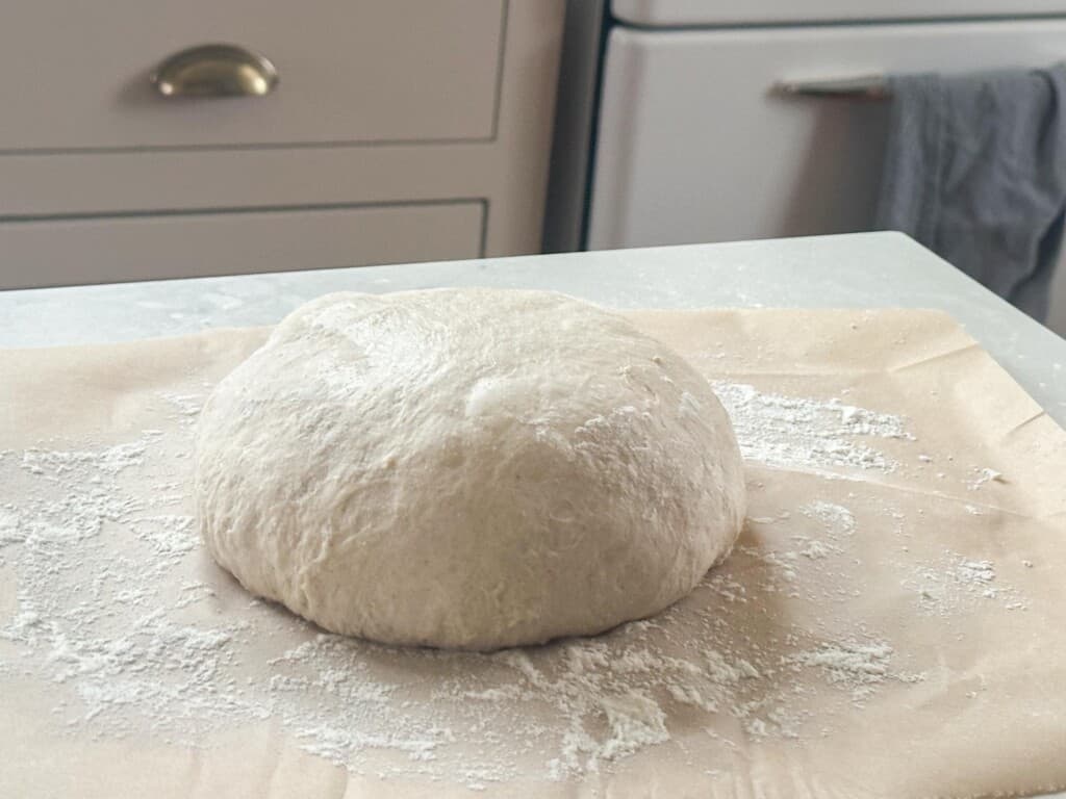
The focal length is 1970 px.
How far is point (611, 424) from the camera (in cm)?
93.8
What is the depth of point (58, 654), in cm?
90.0
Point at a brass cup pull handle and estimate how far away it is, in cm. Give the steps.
Position in the image: (214, 73)
Edges: (151, 74), (276, 72)
Size in pixels = √((276 − 151)² + (74 − 72)²) = 125 px
Actual size ≈ 9.0 cm
Distance = focal length × actual size ÷ size in pixels = 1970 × 9.0 ÷ 125 = 141.8 cm
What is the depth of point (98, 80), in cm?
140.4
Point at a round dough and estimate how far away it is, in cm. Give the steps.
Position in the image: (464, 468)
Edges: (196, 459), (742, 477)
Size in pixels = √((742 − 196)² + (477 − 459)²) = 546 px
Actual size ≈ 25.8 cm
Distance = focal length × actual size ÷ size in pixels = 1970 × 25.8 ÷ 546 = 93.1 cm
